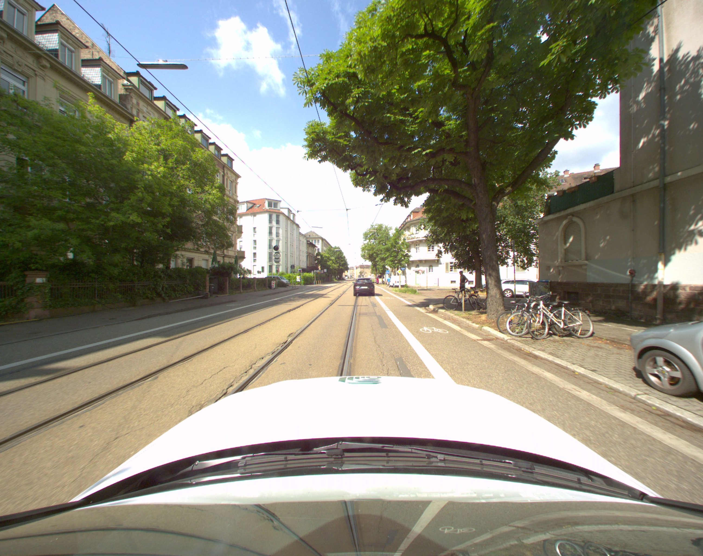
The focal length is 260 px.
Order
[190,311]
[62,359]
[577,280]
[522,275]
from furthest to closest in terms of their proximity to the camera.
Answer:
1. [522,275]
2. [190,311]
3. [577,280]
4. [62,359]

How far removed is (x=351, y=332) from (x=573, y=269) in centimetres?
983

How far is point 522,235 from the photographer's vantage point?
75.3 ft

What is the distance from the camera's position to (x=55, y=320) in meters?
9.40

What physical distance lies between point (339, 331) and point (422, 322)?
3.30m

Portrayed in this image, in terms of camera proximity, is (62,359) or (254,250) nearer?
(62,359)

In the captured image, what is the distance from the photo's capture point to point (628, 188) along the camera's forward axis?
8.57 meters

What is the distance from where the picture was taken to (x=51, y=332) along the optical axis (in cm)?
768

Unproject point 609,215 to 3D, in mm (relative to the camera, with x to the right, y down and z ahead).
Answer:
(8863, -2101, 9200)

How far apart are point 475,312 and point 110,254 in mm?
16711

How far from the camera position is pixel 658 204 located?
24.8 ft

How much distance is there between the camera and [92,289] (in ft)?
37.3

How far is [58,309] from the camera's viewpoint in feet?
32.8

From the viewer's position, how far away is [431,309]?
1332 cm

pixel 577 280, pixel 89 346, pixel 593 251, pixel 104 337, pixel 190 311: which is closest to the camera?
pixel 89 346

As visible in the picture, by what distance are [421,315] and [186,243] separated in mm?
12676

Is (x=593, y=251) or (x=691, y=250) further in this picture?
(x=593, y=251)

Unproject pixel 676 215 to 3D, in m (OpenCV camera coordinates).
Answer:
(8.82, -1.65, 7.25)

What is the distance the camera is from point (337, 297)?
21.4 m

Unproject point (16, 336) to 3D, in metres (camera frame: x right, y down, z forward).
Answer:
(-9.27, 1.61, 7.17)

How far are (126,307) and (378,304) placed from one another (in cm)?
1270

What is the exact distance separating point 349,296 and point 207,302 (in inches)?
400
